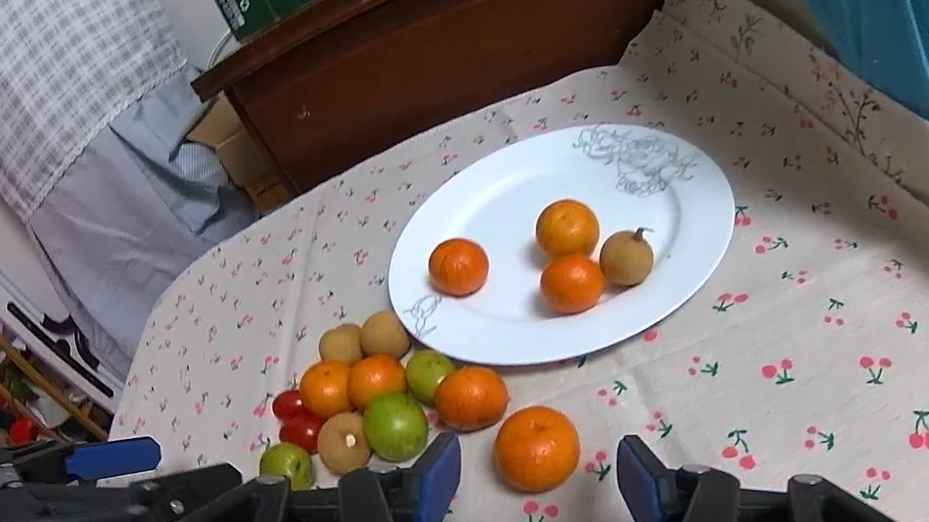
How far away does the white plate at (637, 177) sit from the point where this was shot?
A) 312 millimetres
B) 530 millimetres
A
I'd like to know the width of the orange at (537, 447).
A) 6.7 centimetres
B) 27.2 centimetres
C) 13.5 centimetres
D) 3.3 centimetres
D
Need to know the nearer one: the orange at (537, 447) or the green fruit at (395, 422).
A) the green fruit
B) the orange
B
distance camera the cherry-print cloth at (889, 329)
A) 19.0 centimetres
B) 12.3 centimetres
A
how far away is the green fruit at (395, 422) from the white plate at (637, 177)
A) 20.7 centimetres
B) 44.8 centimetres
A
